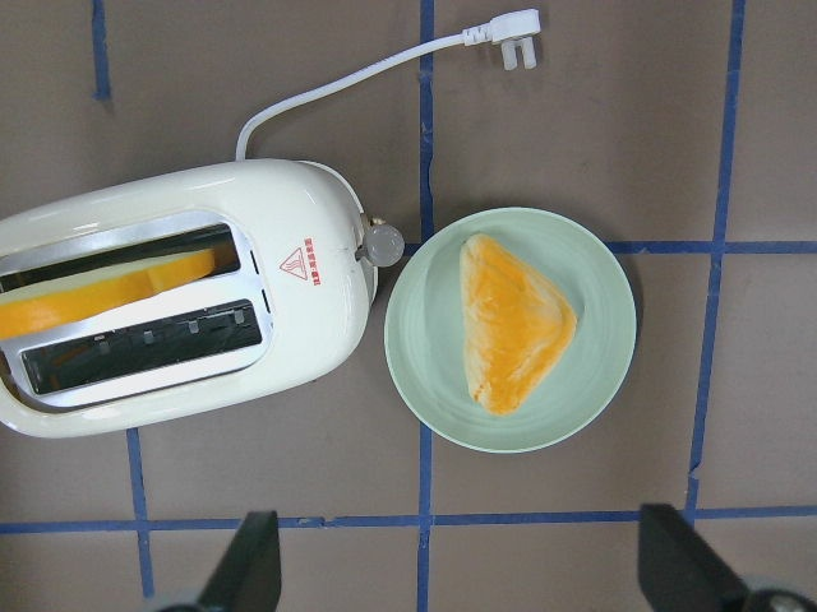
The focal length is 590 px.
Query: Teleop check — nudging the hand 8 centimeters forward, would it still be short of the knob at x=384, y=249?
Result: yes
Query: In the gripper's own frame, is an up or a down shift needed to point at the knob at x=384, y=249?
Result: up
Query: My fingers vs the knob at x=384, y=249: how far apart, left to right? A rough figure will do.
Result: 3 centimeters to the left
